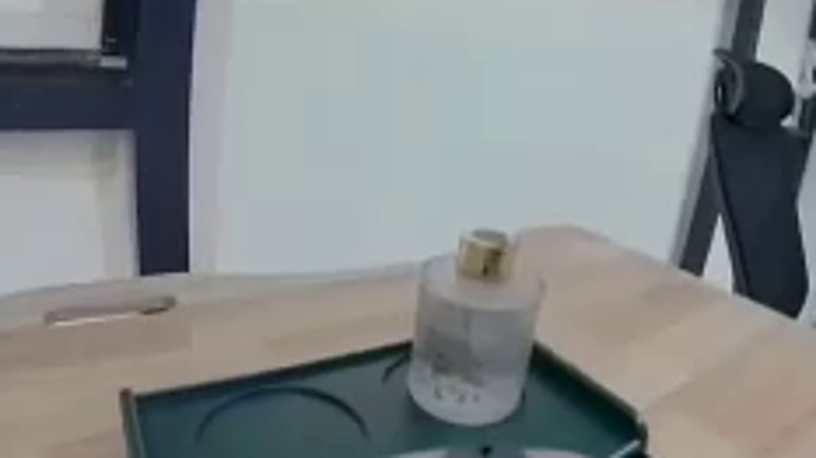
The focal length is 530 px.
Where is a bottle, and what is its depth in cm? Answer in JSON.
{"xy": [474, 302], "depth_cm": 24.8}
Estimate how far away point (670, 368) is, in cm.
46.2
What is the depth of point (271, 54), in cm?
78.9
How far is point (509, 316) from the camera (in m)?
0.252
